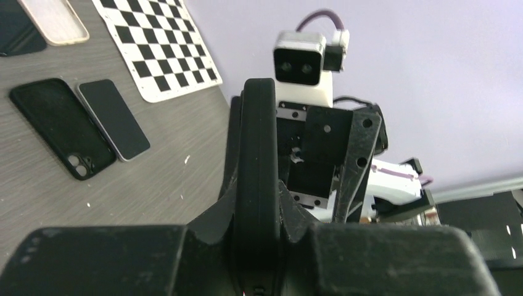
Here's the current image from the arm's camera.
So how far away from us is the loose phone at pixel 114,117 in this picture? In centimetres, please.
46.0

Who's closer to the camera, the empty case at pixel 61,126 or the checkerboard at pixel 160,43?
empty case

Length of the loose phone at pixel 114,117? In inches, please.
5.6

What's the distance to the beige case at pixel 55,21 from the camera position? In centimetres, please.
42.4

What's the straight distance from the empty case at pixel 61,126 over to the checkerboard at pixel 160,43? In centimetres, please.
33.8

